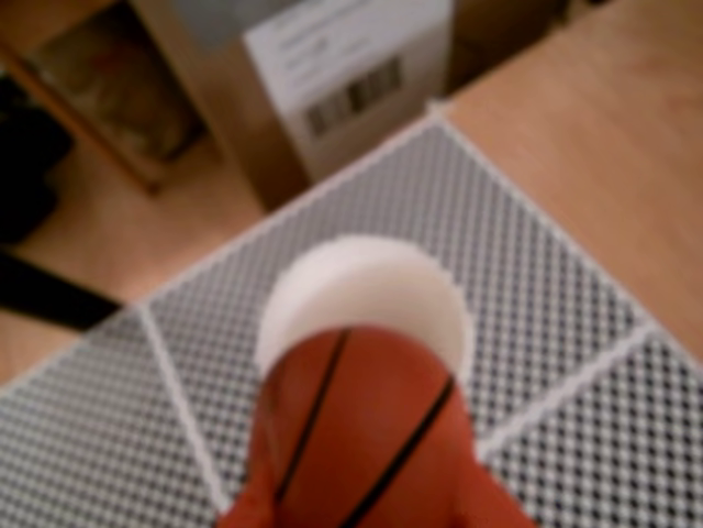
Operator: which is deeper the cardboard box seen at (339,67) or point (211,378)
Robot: The cardboard box seen at (339,67)
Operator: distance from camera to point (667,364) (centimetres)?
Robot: 23.2 centimetres
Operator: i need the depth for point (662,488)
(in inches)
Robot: 8.2 inches
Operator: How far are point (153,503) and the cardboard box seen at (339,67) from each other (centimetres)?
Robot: 41.0 centimetres
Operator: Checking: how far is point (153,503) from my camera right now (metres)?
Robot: 0.244 metres
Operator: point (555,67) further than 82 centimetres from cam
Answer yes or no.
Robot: No
